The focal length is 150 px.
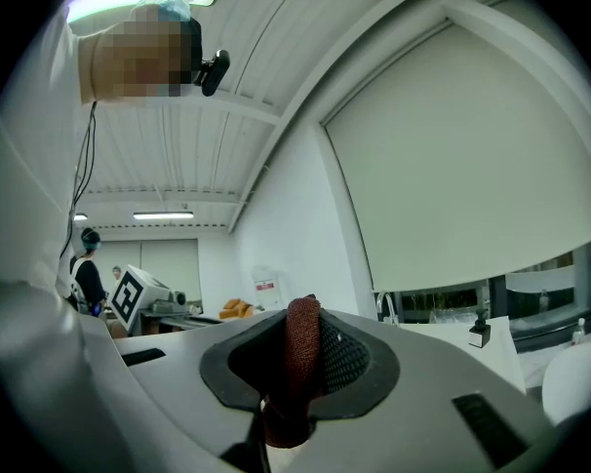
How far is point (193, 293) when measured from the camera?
11.969 ft

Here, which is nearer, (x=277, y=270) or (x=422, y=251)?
(x=422, y=251)

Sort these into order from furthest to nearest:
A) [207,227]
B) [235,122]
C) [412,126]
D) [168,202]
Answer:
1. [207,227]
2. [168,202]
3. [235,122]
4. [412,126]

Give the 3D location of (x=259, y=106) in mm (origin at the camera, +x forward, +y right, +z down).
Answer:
(1219, -371, -1338)

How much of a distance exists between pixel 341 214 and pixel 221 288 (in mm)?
4209

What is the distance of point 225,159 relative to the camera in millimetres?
1960

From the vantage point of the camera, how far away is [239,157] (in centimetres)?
197.9

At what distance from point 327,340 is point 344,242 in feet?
3.017

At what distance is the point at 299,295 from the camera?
1.373 meters

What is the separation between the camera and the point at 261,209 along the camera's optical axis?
223.7 cm

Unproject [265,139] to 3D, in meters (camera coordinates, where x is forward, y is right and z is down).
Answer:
(1.757, -0.400, -1.290)

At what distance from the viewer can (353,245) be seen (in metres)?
0.979

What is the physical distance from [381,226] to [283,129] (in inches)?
57.55

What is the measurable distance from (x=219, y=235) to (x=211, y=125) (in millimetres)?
3567

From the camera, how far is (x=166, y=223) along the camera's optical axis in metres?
3.561

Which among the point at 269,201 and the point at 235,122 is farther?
the point at 269,201

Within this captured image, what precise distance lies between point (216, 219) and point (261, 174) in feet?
8.223

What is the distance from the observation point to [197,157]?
5.857ft

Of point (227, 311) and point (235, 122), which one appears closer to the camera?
point (235, 122)

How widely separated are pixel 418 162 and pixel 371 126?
47.0cm

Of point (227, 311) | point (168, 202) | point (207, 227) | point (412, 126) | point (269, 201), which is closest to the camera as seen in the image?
point (412, 126)

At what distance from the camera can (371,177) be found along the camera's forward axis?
912 mm

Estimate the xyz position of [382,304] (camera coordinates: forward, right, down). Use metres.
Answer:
(0.563, 0.387, 0.303)
